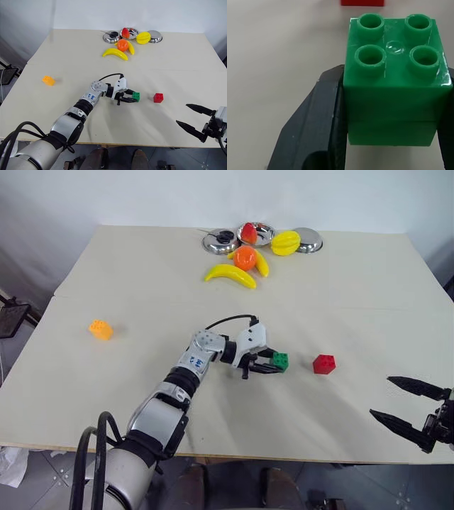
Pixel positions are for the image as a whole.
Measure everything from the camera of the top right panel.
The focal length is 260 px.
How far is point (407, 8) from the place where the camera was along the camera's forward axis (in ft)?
0.615

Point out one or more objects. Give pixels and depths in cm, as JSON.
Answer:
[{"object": "green cube", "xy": [393, 75], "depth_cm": 7.8}]

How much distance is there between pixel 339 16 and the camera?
0.617ft

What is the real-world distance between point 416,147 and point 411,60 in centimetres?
3.9

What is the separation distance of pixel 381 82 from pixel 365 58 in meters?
0.011

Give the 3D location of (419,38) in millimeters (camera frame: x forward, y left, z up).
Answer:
(85, -26, 16)

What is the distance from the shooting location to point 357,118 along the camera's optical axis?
0.292 ft

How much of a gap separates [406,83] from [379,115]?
0.054 ft

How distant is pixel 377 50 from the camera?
8.0cm

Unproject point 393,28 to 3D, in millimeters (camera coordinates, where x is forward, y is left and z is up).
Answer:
(93, -19, 21)

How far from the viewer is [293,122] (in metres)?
0.069

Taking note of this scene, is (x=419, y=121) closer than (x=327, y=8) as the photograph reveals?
Yes

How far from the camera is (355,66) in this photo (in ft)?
0.260

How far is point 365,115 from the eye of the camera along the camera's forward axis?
0.087 m

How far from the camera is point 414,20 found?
0.295ft
